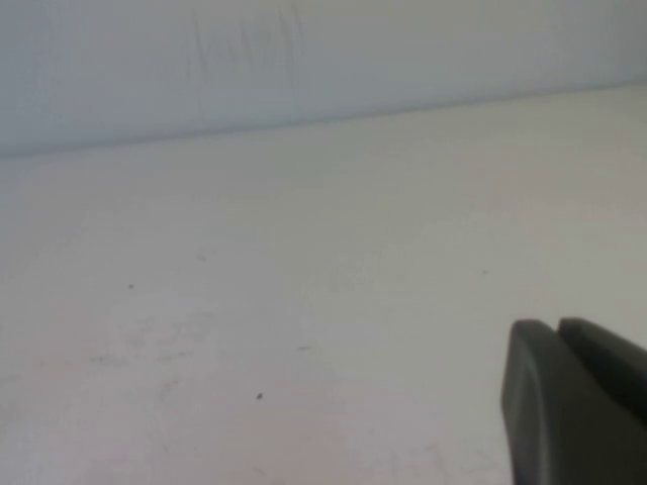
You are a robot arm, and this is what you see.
What's the spatial distance between the spot at pixel 602,162 and the spot at pixel 98,289 in centimeters? No need to be exact. Answer in a sentence. Answer: Between the spot at pixel 602,162 and the spot at pixel 98,289, the distance is 51 cm.
Let me know the depth of the spot at pixel 179,92. (in centimeters) No need to be exact. Answer in a sentence. Answer: The depth of the spot at pixel 179,92 is 77 cm.
Less than 200 cm from the camera: is that where the spot at pixel 155,167 is? Yes or no? Answer: Yes.
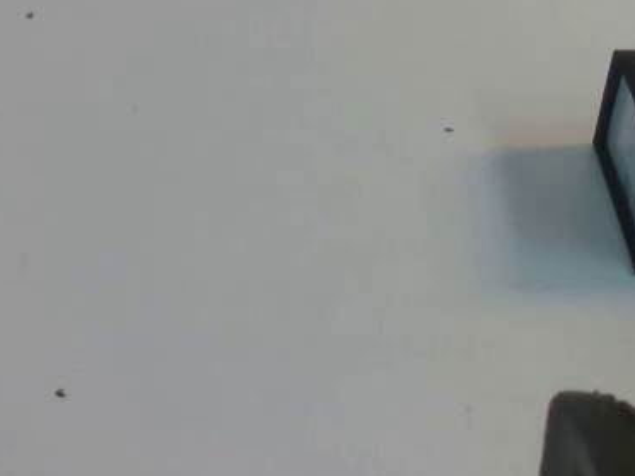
What's the spatial distance between the spot at pixel 350,28 and the spot at pixel 301,379 in centimeters? No need to be exact. Answer in a sentence. Answer: Between the spot at pixel 350,28 and the spot at pixel 301,379, the distance is 21 cm.
Let me know the depth of the spot at pixel 437,202. (in centimeters) No need to be exact. Answer in a sentence. Answer: The depth of the spot at pixel 437,202 is 37 cm.
Less than 60 cm from the camera: is that where the spot at pixel 419,270 is? Yes or no? Answer: Yes.
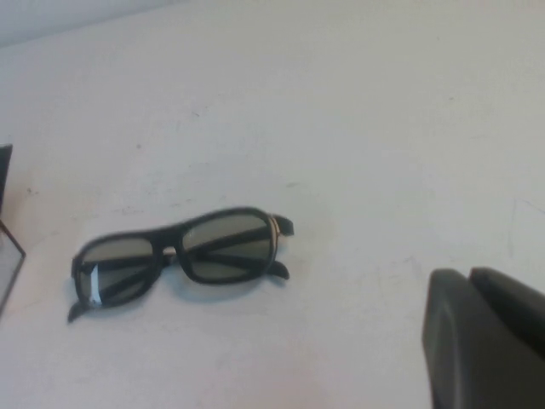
What's the spatial distance between the spot at pixel 305,164 and the spot at pixel 158,233 in centimeters? No need to be exact. Answer in a sentence. Answer: Between the spot at pixel 305,164 and the spot at pixel 158,233, the distance is 15 cm.
Let me know the depth of the spot at pixel 413,256. (in centimeters) No need to be exact. Answer in a sentence. Answer: The depth of the spot at pixel 413,256 is 34 cm.
Less than 140 cm from the camera: is that where the spot at pixel 205,71 is? Yes or no? Answer: Yes.
